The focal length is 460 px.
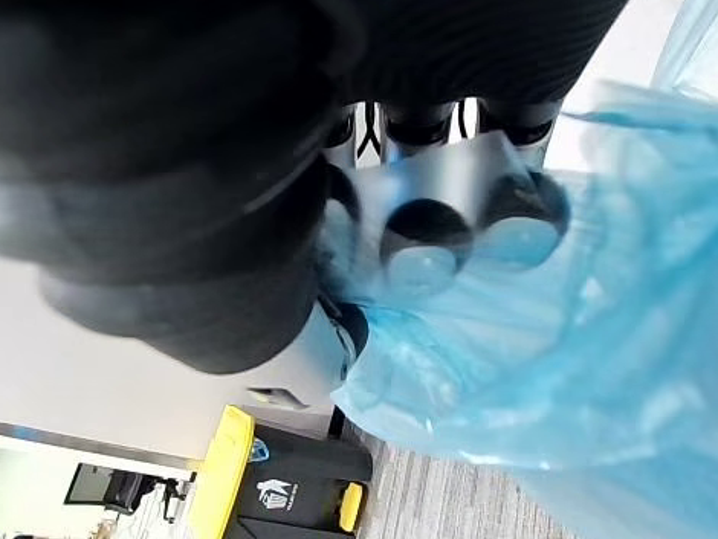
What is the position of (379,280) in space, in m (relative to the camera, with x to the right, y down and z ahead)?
(0.006, 0.003, 0.131)

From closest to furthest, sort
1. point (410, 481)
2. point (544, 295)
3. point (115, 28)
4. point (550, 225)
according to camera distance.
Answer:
point (115, 28) → point (550, 225) → point (544, 295) → point (410, 481)

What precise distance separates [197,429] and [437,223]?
1.52 meters

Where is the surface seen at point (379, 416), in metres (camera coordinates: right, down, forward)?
(0.008, 0.056, 0.176)

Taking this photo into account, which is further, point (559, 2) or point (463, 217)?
point (463, 217)

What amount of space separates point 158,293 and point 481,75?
64 millimetres

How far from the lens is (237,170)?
0.06 metres

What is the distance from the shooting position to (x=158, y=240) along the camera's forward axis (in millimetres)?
68

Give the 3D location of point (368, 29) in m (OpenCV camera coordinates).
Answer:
(0.001, -0.033, 0.062)

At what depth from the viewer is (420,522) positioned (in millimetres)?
1080

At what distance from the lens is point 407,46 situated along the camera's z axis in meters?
0.07

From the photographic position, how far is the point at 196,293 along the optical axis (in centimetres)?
7.9

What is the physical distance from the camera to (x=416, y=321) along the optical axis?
6.42 inches

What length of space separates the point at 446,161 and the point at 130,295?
7.0 centimetres

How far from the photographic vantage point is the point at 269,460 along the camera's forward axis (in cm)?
121.3

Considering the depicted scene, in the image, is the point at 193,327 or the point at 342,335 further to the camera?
the point at 342,335

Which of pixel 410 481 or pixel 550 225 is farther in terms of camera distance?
pixel 410 481

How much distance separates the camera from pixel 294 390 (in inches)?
4.48

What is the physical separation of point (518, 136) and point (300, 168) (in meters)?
0.06

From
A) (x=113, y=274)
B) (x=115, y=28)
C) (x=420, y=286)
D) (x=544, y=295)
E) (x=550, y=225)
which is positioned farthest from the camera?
(x=544, y=295)

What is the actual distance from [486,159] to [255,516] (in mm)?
1305

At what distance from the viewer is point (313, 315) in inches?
4.40

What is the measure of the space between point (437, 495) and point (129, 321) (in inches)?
44.60
